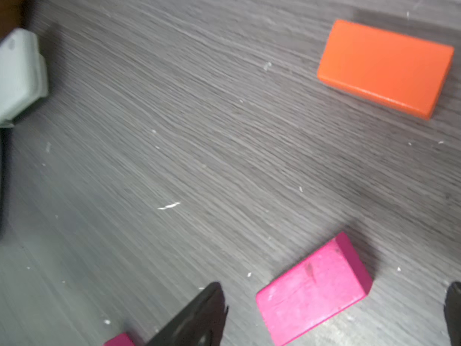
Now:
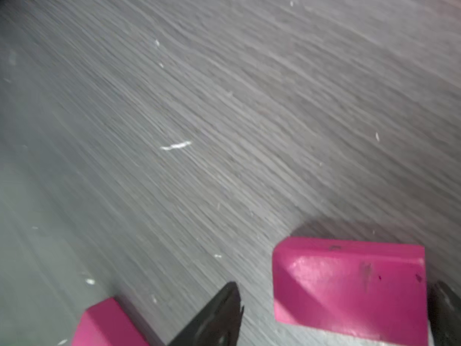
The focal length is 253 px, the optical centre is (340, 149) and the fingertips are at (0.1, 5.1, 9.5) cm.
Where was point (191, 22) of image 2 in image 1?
[176, 115]
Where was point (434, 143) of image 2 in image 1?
[335, 190]
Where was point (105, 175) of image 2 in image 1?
[117, 233]
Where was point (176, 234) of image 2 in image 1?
[171, 274]
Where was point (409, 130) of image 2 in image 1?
[319, 182]
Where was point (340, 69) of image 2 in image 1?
[274, 143]
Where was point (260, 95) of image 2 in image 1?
[224, 165]
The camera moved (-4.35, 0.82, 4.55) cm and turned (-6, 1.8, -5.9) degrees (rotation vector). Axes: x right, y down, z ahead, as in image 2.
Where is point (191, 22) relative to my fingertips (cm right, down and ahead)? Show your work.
Match in image 1: (176, 115)
Lens distortion: small, but non-square pixels can throw off triangulation
Estimated depth ≈ 13.3 cm
Right of the camera ≈ -7.8 cm
Down from the camera ≈ -6.2 cm
Offset = (right, down, depth) − fingertips = (-7.8, -6.2, 13.3) − (0.1, 5.1, 9.5) = (-7.9, -11.3, 3.8) cm
Between the fingers? no
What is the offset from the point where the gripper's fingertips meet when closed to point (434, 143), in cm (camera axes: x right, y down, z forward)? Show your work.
Match in image 1: (335, 190)
Lens distortion: small
Without the rotation = (335, 190) rotated by (6, -1.8, 5.9) degrees = (324, 162)
Shift in x = 324 − 434 = -110 px
Pixels from centre = 324 − 340 = -16 px
Depth = (focal length × move right − pixels from centre × move ahead) / shift = (253 × (-4.35) − (-16) × 4.55) / (-110) = (-1100.55 − (-72.8)) / (-110) = -1027.75 / (-110) = 9.3 cm
Right of the camera = (x − centre x) × depth / focal length = (434 − 340) × 9.3 / 253 = 3.5 cm
Down from the camera = (y − centre y) × depth / focal length = (143 − 149) × 9.3 / 253 = -0.2 cm
Offset = (right, down, depth) − fingertips = (3.5, -0.2, 9.3) − (0.1, 5.1, 9.5) = (3.4, -5.3, -0.2) cm
Between the fingers? no
